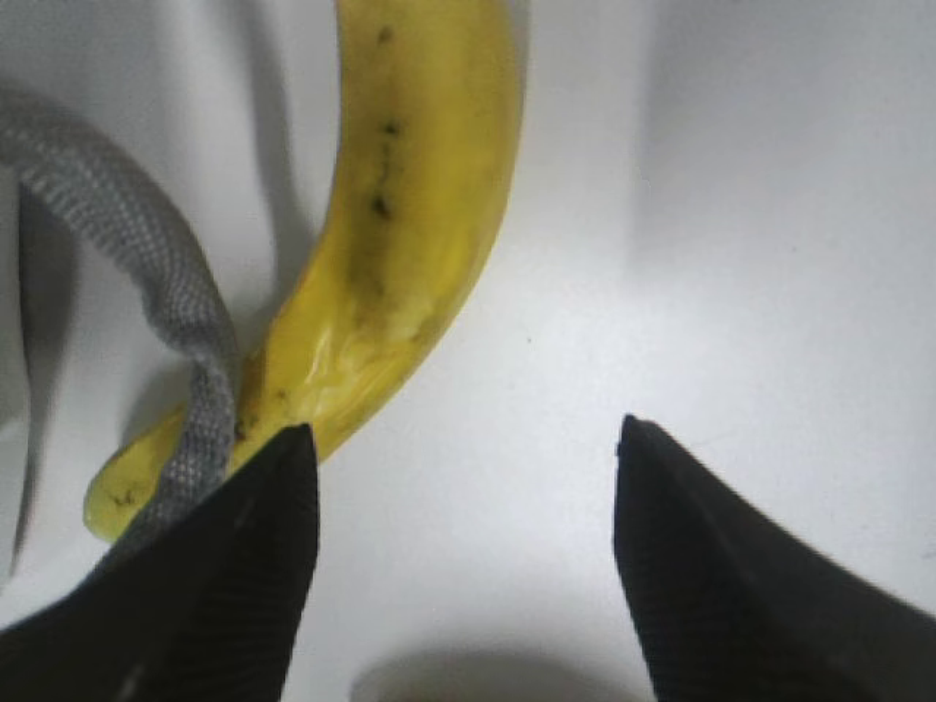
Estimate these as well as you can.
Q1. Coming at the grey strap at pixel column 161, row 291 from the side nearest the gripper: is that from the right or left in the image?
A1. right

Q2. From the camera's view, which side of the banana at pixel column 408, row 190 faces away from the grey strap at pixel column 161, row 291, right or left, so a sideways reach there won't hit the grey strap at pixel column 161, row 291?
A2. right

